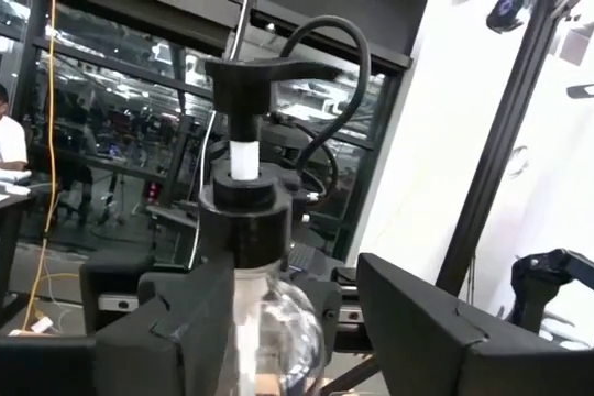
**Question:** Along the gripper's pointing direction, would the black pump at pixel 256,81 lie beyond a 2 in advance?
**Answer:** No.

**Question:** From the jaws, how far left or right is the black pump at pixel 256,81?
**Answer:** Left 0.4 in.

